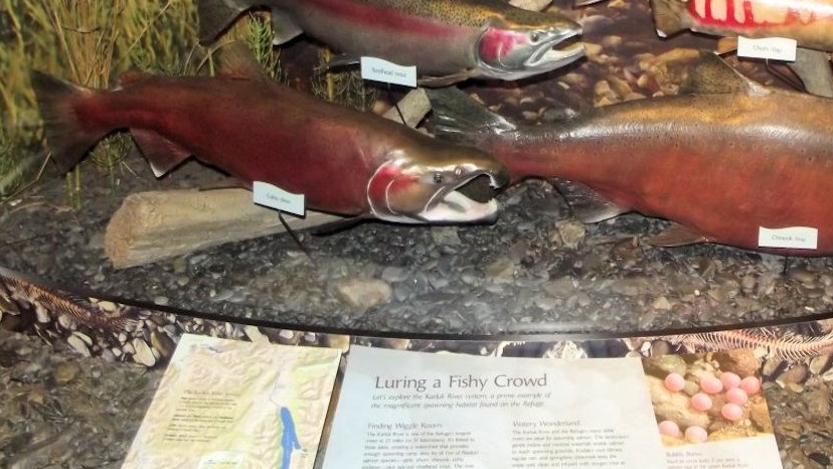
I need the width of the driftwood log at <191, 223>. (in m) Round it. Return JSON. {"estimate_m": 0.1}
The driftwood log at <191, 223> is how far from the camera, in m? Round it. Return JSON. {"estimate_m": 2.1}
